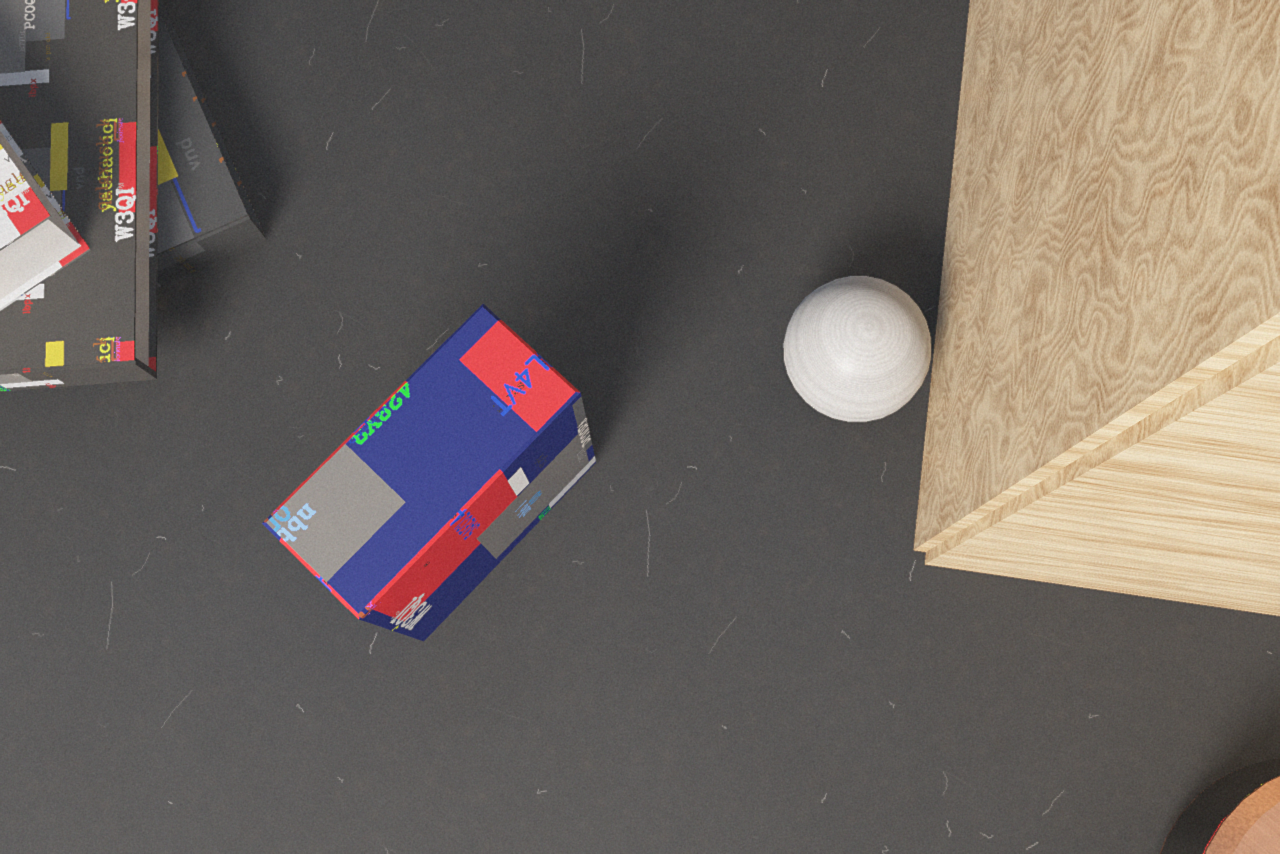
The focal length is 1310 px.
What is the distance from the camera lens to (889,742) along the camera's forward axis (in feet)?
1.162

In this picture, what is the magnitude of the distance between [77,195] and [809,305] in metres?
0.200

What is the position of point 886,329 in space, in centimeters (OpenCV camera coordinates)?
(6.4, -2.5, 33.9)

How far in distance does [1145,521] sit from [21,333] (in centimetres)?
28.2

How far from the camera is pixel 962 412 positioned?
12.80 inches

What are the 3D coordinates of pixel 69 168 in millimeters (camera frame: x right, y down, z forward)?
(-155, -70, 356)

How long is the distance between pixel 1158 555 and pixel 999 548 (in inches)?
1.48

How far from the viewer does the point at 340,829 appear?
35.1cm

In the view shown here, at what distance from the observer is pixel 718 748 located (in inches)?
13.95

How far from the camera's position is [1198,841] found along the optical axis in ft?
1.065

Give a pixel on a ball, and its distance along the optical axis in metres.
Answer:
(857, 348), 0.338 metres

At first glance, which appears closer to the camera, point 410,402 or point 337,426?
point 410,402

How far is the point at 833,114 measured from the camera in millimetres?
394

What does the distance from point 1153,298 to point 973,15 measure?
22.3 centimetres

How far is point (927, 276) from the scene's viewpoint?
383 millimetres

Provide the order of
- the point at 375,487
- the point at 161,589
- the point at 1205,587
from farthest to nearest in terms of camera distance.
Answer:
the point at 161,589 > the point at 1205,587 > the point at 375,487

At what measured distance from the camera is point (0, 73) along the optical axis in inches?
14.27

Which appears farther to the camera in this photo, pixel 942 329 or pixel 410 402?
pixel 942 329
